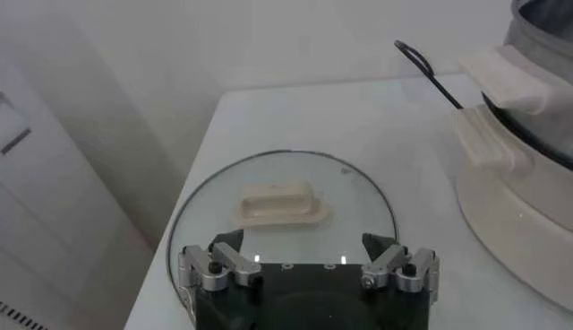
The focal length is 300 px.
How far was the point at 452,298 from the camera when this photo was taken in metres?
0.278

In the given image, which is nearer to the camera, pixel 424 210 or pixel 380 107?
pixel 424 210

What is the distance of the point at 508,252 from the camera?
0.909 ft

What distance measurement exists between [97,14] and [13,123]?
23.7 cm

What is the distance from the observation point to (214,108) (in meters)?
0.652

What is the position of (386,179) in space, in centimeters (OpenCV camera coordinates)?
(13.4, 1.8, 40.3)

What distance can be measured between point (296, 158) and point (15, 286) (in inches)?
18.11

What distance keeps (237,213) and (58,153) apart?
40.9 centimetres

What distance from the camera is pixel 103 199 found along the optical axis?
2.056 ft

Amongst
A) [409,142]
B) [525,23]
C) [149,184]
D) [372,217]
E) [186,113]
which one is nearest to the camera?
[525,23]

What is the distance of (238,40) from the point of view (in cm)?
55.9

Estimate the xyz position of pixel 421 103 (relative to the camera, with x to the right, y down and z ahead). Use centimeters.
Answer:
(24.0, -11.3, 52.9)

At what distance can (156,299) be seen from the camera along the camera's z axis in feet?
1.034

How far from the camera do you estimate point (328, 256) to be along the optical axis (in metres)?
0.326

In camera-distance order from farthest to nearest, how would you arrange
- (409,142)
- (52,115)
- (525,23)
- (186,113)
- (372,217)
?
(186,113) → (52,115) → (409,142) → (372,217) → (525,23)

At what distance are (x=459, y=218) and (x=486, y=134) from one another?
129 mm

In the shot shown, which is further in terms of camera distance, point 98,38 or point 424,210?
point 98,38

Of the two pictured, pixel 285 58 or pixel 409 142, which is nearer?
pixel 409 142

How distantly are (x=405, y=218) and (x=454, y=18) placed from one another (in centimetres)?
41.1

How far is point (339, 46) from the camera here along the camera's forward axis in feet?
1.854

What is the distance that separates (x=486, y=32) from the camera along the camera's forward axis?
21.64 inches

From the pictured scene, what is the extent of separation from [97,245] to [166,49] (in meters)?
0.419

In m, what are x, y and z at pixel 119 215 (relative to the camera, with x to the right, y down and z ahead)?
(-0.390, 0.114, 0.676)
